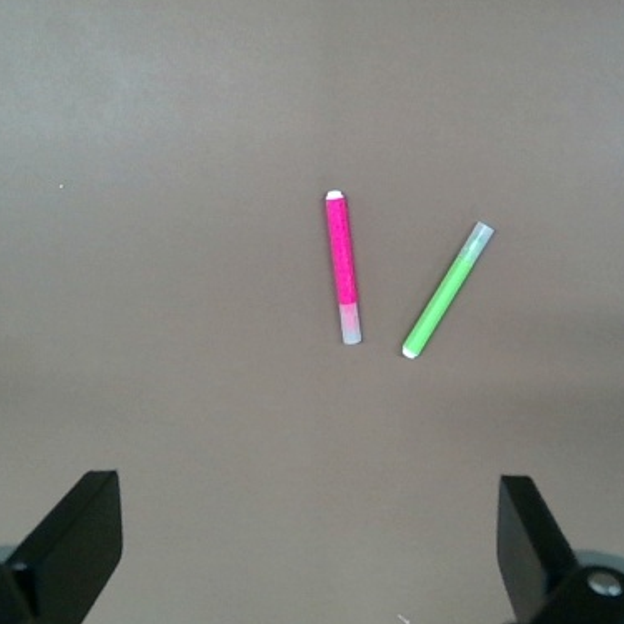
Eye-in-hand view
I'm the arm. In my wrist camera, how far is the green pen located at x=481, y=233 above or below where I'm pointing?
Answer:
Up by 3.5 centimetres.
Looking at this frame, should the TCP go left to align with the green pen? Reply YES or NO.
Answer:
NO.
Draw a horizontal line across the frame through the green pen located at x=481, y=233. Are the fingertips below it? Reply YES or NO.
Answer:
YES.
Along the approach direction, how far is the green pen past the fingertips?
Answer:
38.8 centimetres.
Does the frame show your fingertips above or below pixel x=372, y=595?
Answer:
Above.
